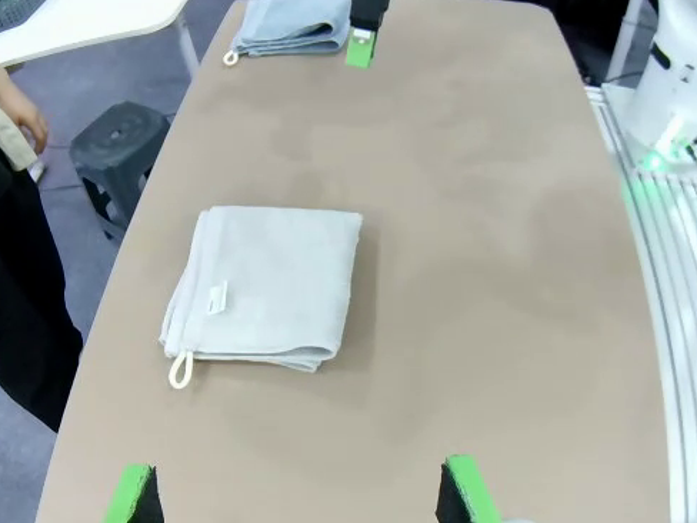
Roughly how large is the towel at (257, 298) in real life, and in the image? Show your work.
Actual size ≈ 18.1 cm
Edge pixels: (173, 295), (348, 303)
Apparent size = √((348 - 173)² + (303 - 295)²) = 175 px
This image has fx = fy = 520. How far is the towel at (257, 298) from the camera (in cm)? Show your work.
Depth = focal length × actual size / apparent size = 520 × 18.1 / 175 = 53.8 cm
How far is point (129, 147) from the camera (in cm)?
138.2
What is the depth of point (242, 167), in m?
0.619
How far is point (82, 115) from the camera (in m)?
2.190
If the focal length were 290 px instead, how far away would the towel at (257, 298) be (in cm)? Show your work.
Depth = focal length × actual size / apparent size = 290 × 18.1 / 175 = 30.0 cm
